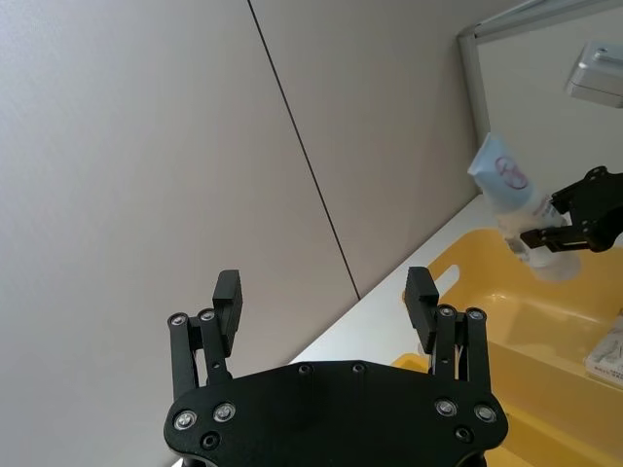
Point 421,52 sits 70 cm from the camera.
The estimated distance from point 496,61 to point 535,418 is 62 cm.
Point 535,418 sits 35 cm from the camera.
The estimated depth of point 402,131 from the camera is 70 cm.
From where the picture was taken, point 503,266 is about 56 cm away.
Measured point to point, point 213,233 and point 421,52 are 50 cm apart.
